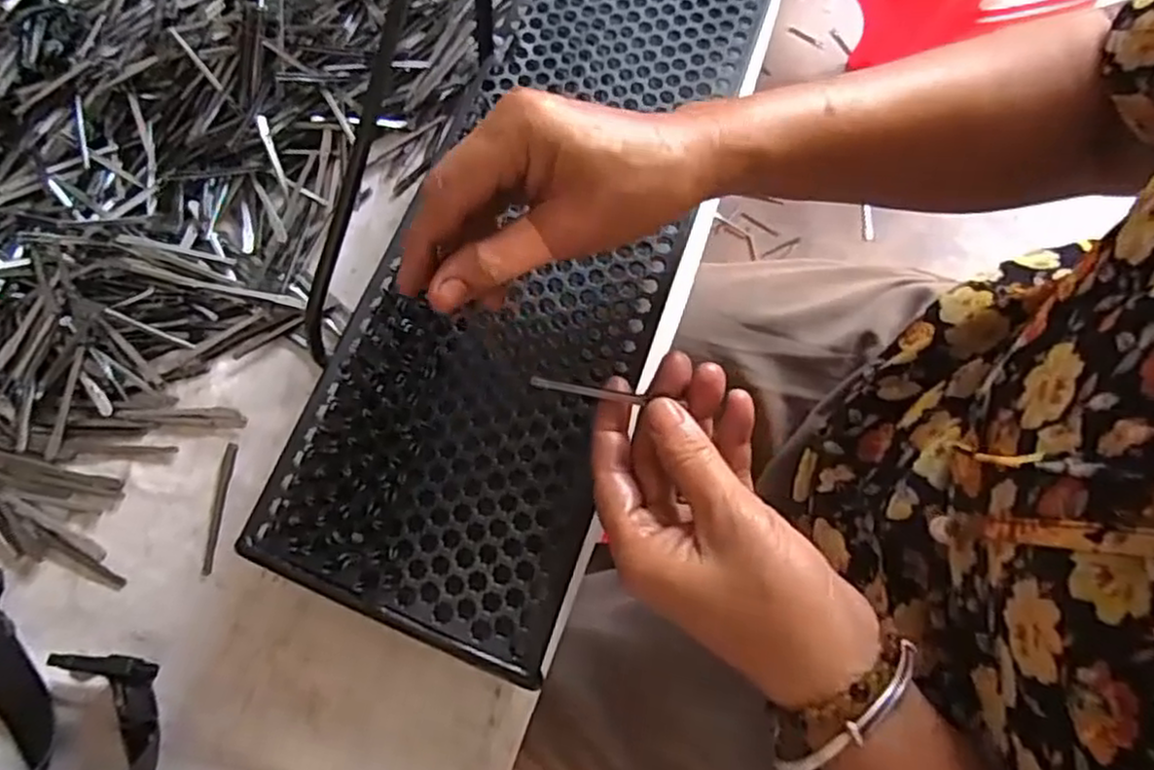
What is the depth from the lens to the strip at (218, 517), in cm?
39.0
